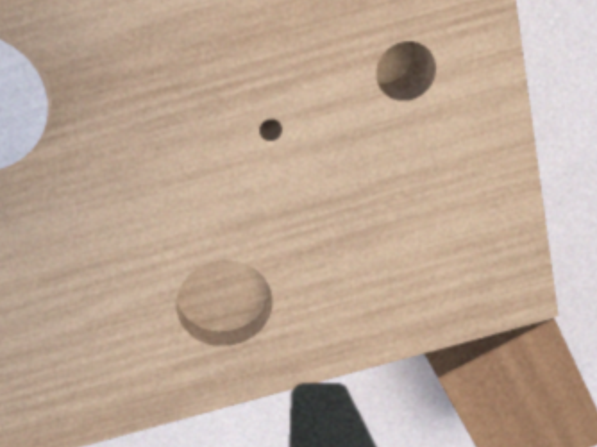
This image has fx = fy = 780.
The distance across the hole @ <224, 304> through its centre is 2.6 cm.
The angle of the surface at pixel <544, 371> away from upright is 90 deg.
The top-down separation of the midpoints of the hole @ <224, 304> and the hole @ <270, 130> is 5.0 cm.
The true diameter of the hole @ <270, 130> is 0.6 cm.
